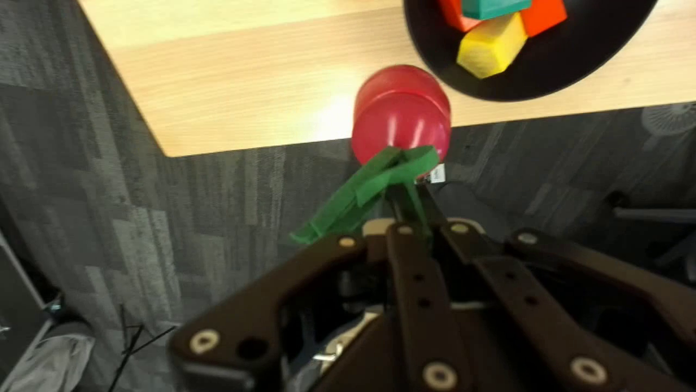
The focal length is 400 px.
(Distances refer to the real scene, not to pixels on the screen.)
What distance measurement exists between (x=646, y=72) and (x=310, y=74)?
1.010 ft

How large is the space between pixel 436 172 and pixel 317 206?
0.517 meters

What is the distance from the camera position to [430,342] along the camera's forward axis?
0.074 meters

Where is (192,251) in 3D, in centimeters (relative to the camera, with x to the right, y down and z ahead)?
(-78.0, 26.4, 198.9)

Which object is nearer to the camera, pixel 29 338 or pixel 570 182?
pixel 570 182

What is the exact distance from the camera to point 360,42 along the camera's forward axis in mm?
361

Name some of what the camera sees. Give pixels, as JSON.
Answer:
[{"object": "radish", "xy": [402, 116]}]

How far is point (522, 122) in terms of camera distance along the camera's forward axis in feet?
4.544

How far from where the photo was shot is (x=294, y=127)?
0.424 m

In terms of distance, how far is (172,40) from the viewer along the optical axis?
0.371 m

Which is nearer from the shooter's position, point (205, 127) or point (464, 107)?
point (464, 107)

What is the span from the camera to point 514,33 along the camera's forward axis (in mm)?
302

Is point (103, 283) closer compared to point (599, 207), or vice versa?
point (599, 207)

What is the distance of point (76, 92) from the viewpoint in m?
1.436

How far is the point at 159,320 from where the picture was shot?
2.470 m

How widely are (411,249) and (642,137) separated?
165.9cm

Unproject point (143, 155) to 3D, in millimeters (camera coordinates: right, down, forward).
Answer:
(-824, -172, 1600)

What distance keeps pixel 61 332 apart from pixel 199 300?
3.081 ft
